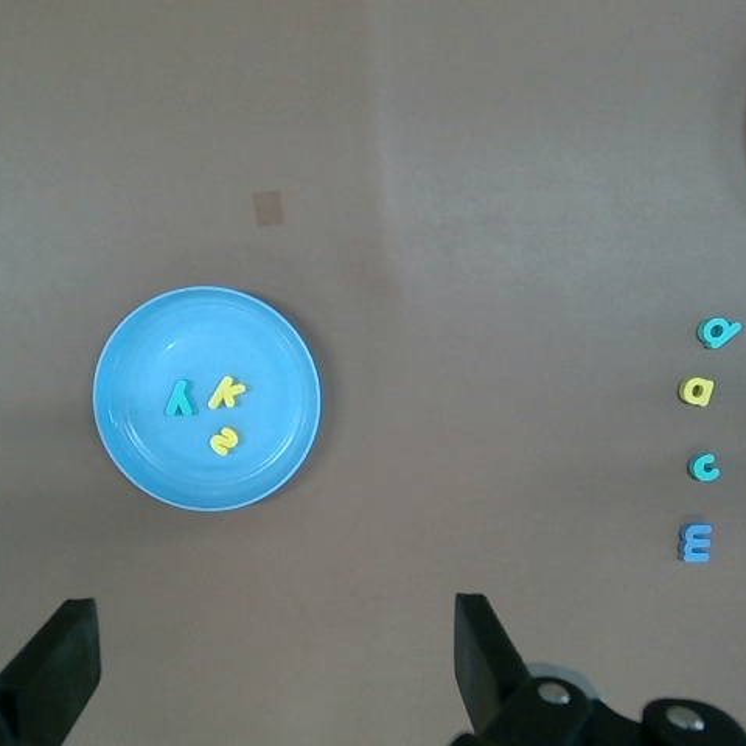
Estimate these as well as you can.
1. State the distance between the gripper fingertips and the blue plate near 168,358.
Roughly 40.0 cm
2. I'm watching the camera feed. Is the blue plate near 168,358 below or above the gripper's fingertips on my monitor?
Above
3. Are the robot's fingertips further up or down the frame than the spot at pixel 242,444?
Down
